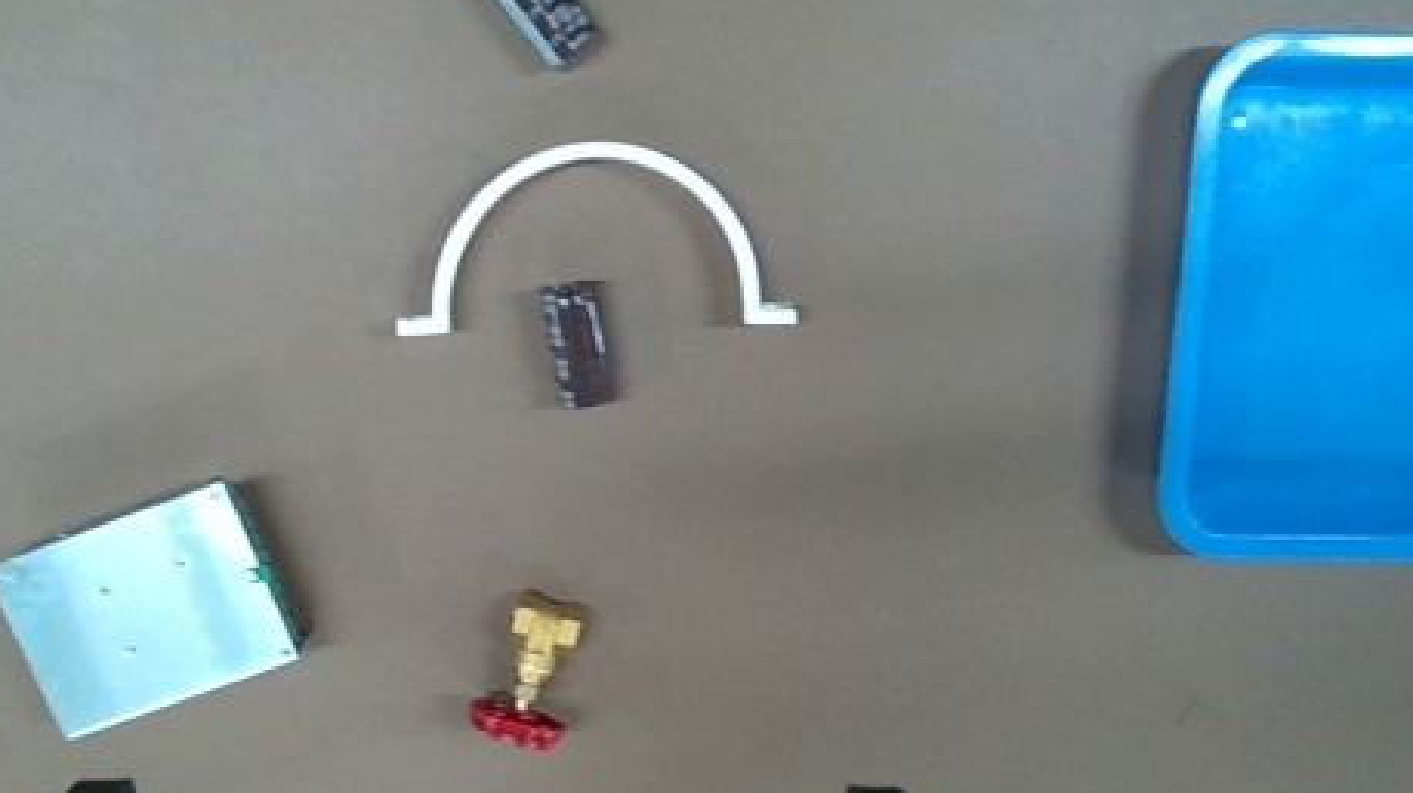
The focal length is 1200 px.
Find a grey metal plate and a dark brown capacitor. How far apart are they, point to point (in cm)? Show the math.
Grey metal plate: pixel (149, 606), depth: about 59.8 cm
Dark brown capacitor: pixel (572, 340), depth: about 59.6 cm
Gap in the image plane: about 25.0 cm
Depth gap = 59.8 - 59.6 = 0.2 cm
Straight-line distance = sqrt(gap in the image plane^2 + depth gap^2) = sqrt(25.0^2 + 0.2^2) = 25.0 cm
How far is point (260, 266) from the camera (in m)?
0.608
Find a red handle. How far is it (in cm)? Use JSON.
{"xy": [519, 726], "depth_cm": 61.5}
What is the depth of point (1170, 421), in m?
0.599
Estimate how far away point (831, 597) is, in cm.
64.4
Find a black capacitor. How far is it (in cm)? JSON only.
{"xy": [550, 7], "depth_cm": 56.5}
